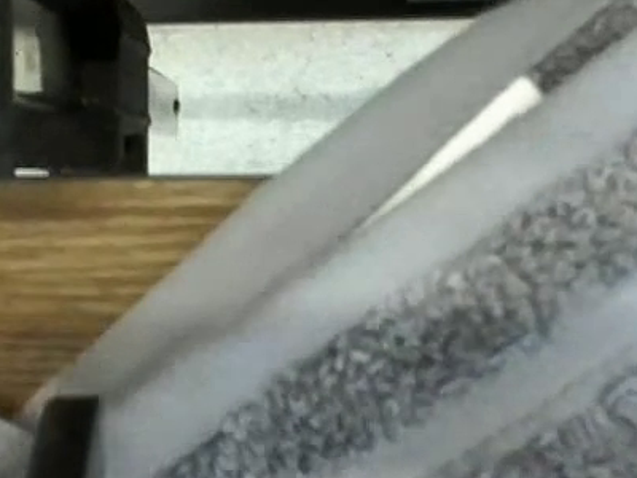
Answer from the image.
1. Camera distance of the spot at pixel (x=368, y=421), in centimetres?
16.7 cm
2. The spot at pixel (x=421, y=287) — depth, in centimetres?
16.3 cm
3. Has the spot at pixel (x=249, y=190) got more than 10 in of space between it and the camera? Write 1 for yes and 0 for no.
0
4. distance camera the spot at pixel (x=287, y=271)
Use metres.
0.166 m
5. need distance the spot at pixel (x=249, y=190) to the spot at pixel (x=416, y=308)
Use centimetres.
4.8 cm
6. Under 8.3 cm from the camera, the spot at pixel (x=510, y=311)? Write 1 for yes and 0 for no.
0
